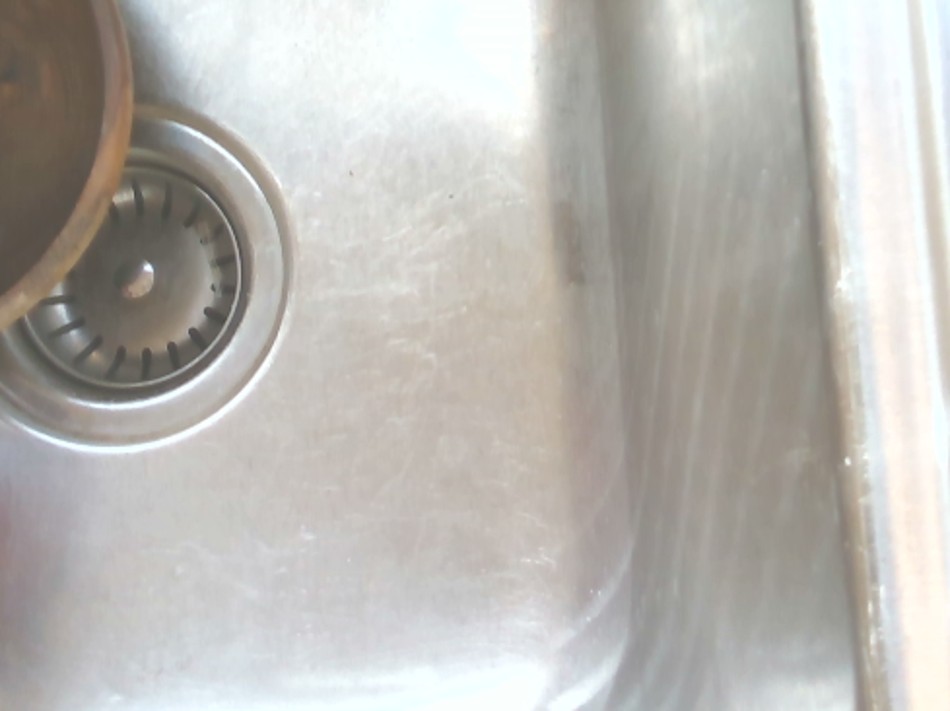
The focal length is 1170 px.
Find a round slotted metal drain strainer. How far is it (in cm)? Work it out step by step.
Pixel: (146, 307)
Edge pixels: (89, 382), (215, 200)
Size in the image = sqrt((215 - 89)^2 + (382 - 200)^2) = 221 px
Physical size ≈ 7.6 cm
Distance = focal length * physical size / size in the image = 1170 * 7.6 / 221 = 40.2 cm
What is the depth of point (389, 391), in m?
0.41
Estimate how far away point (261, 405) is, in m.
0.41
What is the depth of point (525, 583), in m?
0.40
